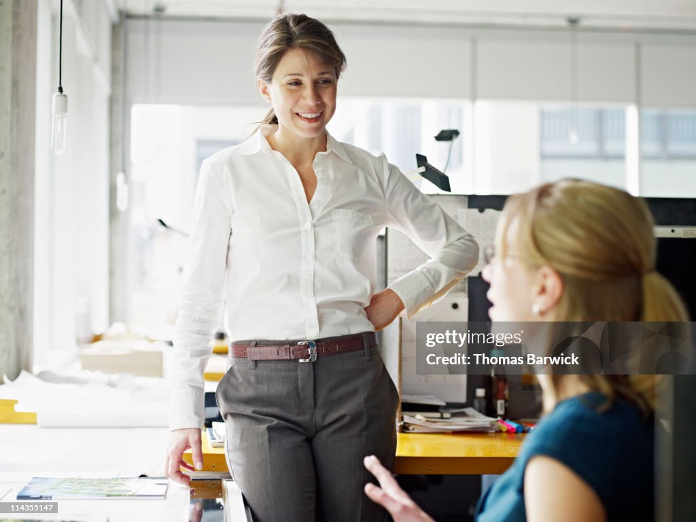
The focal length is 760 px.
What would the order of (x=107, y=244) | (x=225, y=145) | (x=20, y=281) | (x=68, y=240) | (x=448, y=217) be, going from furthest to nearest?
1. (x=225, y=145)
2. (x=107, y=244)
3. (x=68, y=240)
4. (x=20, y=281)
5. (x=448, y=217)

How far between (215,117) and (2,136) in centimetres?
693

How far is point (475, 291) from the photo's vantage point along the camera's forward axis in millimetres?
2332

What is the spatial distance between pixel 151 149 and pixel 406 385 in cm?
326

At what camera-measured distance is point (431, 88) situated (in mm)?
6219

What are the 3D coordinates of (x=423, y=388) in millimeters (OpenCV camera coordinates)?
(226, 384, 2283)

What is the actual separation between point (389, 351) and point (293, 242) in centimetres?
85

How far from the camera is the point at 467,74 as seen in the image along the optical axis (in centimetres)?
624

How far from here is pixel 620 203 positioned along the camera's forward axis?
0.70 m

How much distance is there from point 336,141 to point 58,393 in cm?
139

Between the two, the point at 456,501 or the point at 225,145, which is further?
the point at 225,145

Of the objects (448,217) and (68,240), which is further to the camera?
(68,240)

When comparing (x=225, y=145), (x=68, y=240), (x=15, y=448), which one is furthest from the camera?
(x=225, y=145)

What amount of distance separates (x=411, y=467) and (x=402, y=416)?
357mm

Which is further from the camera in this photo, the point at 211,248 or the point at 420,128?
the point at 420,128

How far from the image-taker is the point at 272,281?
138 centimetres

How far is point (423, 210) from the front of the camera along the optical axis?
1625 mm

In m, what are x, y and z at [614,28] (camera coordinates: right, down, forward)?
(2.24, -1.96, 6.37)

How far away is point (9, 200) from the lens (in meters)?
2.50

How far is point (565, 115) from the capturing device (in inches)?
264

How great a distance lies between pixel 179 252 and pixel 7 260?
3596mm

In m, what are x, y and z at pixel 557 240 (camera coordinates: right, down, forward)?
(0.19, -0.02, 0.70)

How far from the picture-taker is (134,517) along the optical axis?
1.23m
